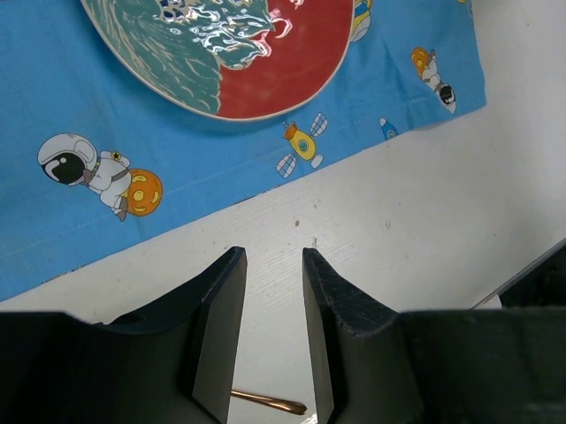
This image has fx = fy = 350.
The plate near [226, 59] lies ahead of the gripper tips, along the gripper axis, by 0.185 metres.
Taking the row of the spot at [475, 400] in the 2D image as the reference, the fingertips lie above it.
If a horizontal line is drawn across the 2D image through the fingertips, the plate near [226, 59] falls above it.
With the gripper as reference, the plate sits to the left.
